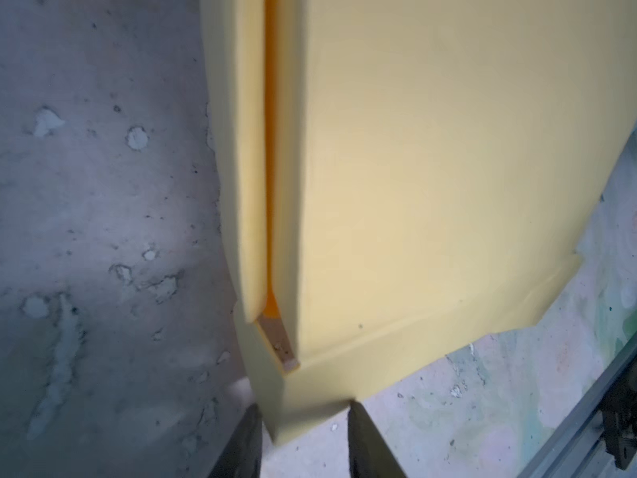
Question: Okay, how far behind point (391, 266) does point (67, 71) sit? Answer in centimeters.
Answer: Point (67, 71) sits 2.3 cm further back.

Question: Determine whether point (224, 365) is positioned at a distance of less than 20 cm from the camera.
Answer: Yep.

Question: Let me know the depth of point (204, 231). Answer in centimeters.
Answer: Maybe 9.8 cm.

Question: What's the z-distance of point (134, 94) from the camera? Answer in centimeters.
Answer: About 9.1 cm from the camera.

